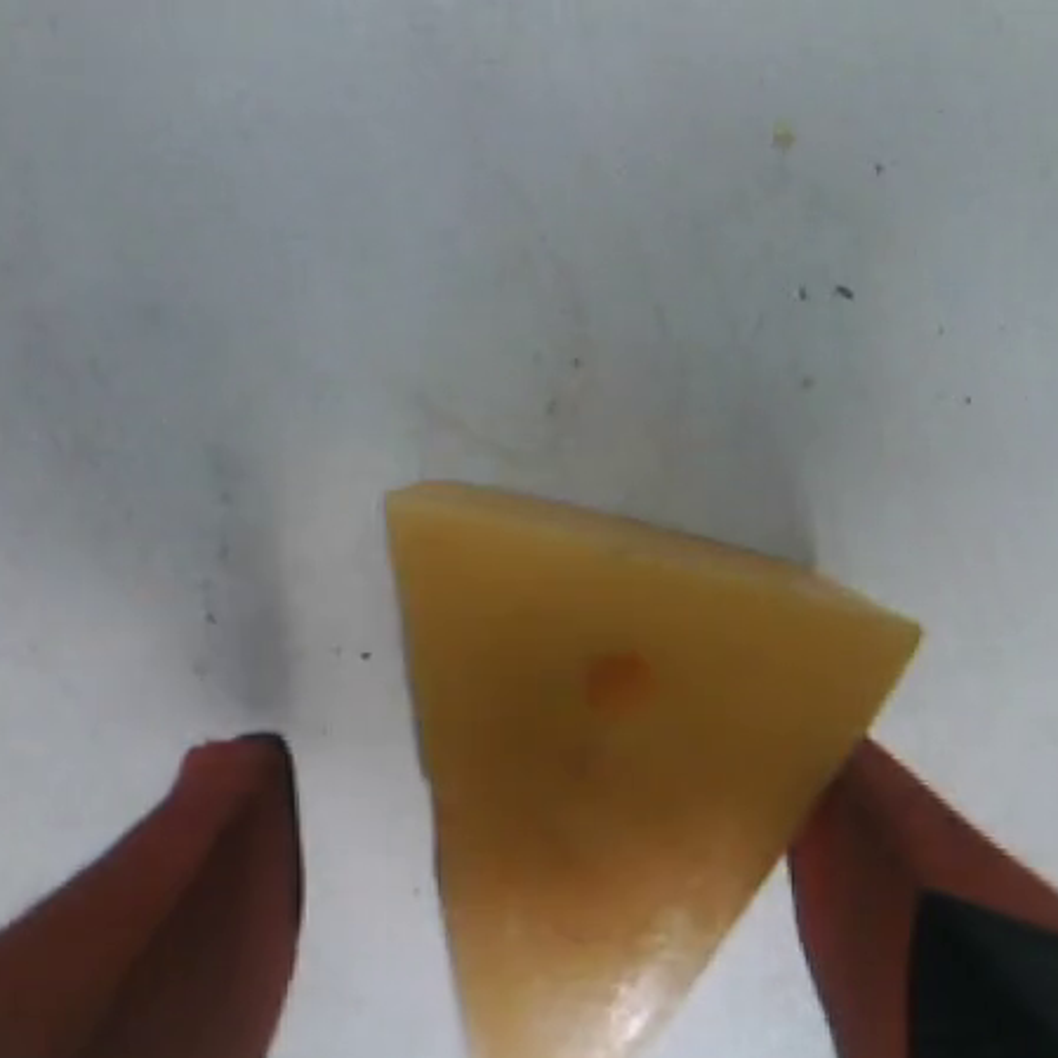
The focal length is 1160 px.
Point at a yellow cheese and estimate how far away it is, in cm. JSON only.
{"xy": [644, 696], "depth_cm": 10.8}
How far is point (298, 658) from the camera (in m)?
0.14
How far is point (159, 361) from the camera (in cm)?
13.2
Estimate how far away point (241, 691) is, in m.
0.14
